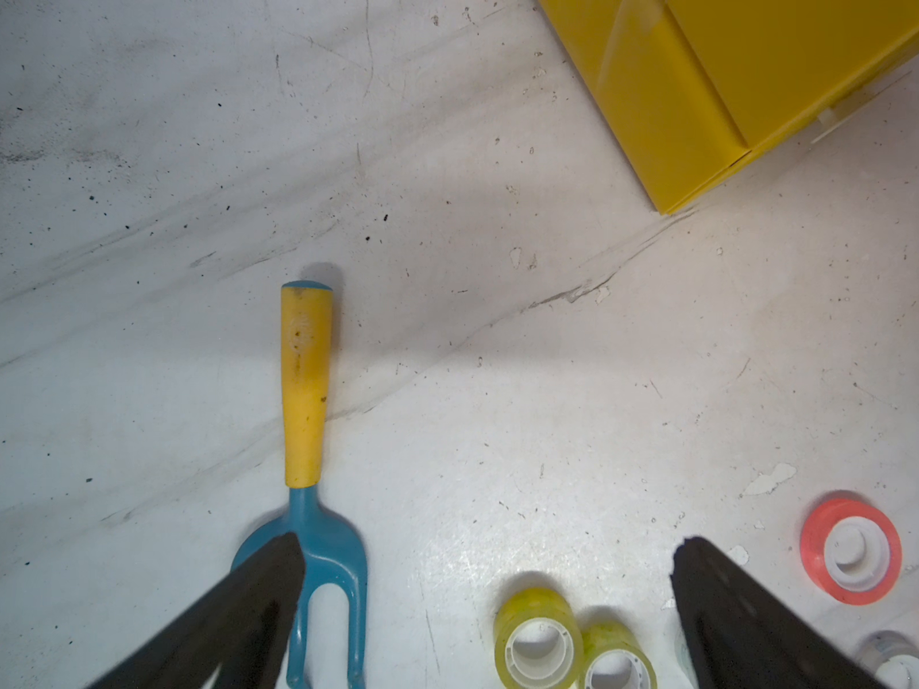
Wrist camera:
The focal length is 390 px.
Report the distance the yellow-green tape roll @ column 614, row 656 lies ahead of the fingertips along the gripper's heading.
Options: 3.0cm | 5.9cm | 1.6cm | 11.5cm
5.9cm
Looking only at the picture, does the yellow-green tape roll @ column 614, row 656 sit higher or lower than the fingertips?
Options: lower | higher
lower
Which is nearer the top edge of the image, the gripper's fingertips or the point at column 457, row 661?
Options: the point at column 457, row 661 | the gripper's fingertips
the gripper's fingertips
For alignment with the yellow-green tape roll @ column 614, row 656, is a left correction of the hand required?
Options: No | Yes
No
